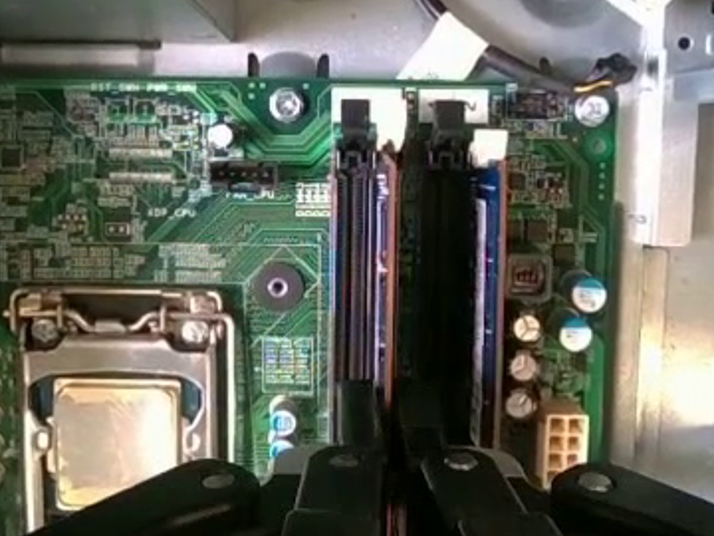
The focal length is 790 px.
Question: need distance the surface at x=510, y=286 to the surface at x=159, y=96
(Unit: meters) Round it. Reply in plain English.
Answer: As the crow flies, the surface at x=510, y=286 to the surface at x=159, y=96 is 0.09 meters.

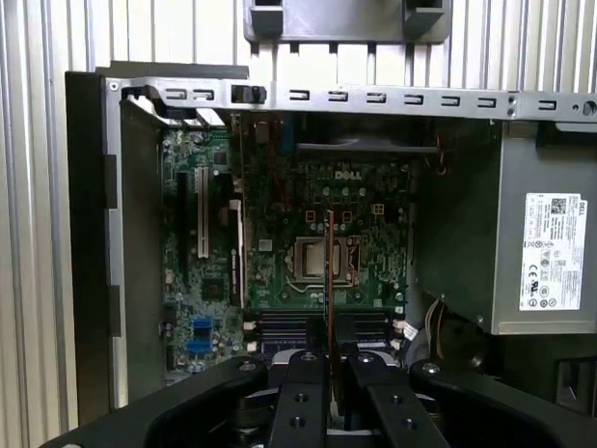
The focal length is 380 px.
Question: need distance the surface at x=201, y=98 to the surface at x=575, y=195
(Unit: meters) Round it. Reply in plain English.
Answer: As the crow flies, the surface at x=201, y=98 to the surface at x=575, y=195 is 0.24 meters.

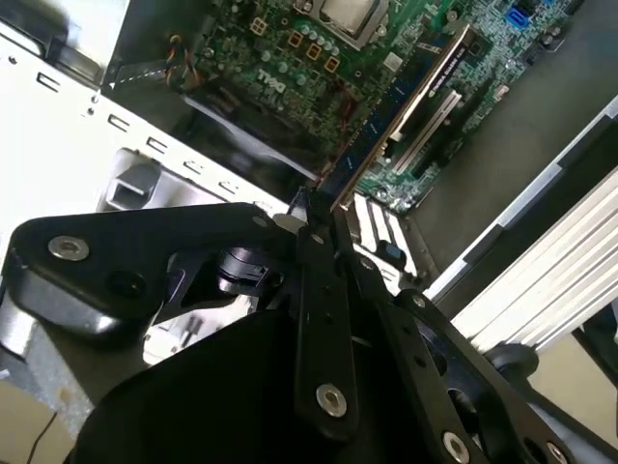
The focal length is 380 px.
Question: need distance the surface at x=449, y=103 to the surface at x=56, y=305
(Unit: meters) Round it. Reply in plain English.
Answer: As the crow flies, the surface at x=449, y=103 to the surface at x=56, y=305 is 0.34 meters.

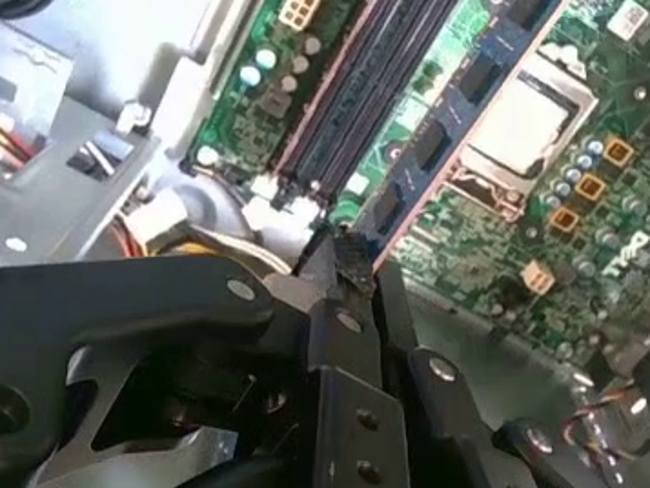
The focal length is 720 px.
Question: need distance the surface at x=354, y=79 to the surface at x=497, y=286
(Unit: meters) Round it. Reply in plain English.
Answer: As the crow flies, the surface at x=354, y=79 to the surface at x=497, y=286 is 0.13 meters.

